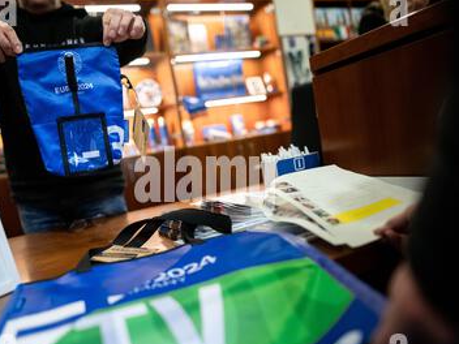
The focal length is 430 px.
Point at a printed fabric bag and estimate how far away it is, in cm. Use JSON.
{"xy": [188, 313], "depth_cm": 53.3}
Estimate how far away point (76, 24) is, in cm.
130.6
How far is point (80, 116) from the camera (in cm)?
118.6
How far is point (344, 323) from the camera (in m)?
0.50
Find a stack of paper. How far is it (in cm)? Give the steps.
Pixel: (335, 203)
Opposite edges: (265, 198), (412, 203)
Size in pixels = sqrt((412 - 265)**2 + (203 - 198)**2) = 147 px
True size ~ 25.9 cm
Depth = focal length * true size / size in pixels = 430 * 25.9 / 147 = 75.8 cm
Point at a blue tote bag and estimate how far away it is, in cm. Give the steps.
Pixel: (74, 106)
Opposite edges: (60, 47), (90, 172)
Size in pixels = sqrt((90 - 60)**2 + (172 - 47)**2) = 129 px
True size ~ 35.1 cm
Depth = focal length * true size / size in pixels = 430 * 35.1 / 129 = 117.0 cm
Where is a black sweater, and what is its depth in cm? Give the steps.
Pixel: (16, 108)
Opposite edges: (39, 14), (47, 205)
Size in pixels = sqrt((47 - 39)**2 + (205 - 14)**2) = 191 px
True size ~ 57.8 cm
Depth = focal length * true size / size in pixels = 430 * 57.8 / 191 = 130.1 cm
